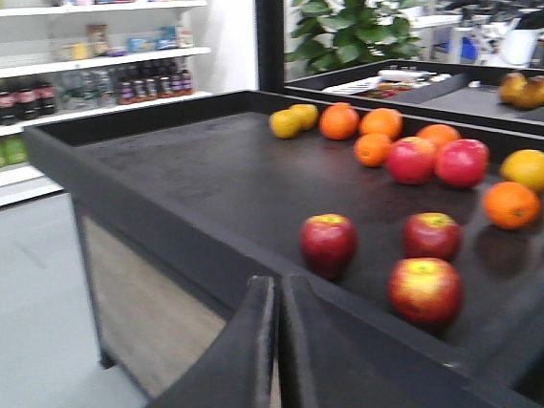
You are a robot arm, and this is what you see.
[INFO] camera range to point x=49, y=77 (feet): 9
[INFO] measured depth of point x=520, y=282 (feet): 2
[INFO] nearer to lens (point x=26, y=10 / point x=32, y=163): point x=32, y=163
[INFO] estimated 3D distance, point x=32, y=163 to point x=520, y=282 (feet): 4
[INFO] camera-to-point x=32, y=228 distance (feet): 8
